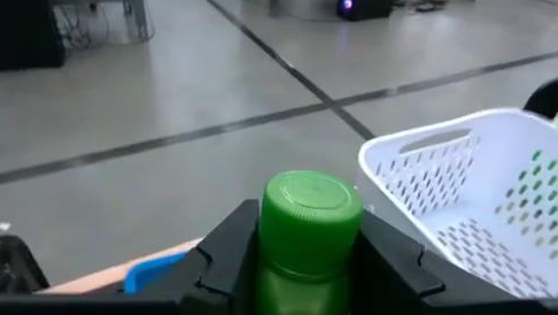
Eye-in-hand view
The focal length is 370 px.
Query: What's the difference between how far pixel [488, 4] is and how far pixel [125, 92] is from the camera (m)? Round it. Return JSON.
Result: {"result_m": 1.8}
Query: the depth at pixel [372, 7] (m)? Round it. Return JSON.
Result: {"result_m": 3.4}
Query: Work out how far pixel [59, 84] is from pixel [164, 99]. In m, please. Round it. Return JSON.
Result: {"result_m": 0.7}
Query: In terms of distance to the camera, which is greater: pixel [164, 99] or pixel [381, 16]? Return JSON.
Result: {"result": "pixel [381, 16]"}
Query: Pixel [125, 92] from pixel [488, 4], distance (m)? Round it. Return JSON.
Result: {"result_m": 3.7}
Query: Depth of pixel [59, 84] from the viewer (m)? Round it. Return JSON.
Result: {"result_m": 2.1}
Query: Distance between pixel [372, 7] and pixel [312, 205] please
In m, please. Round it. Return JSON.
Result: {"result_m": 3.6}
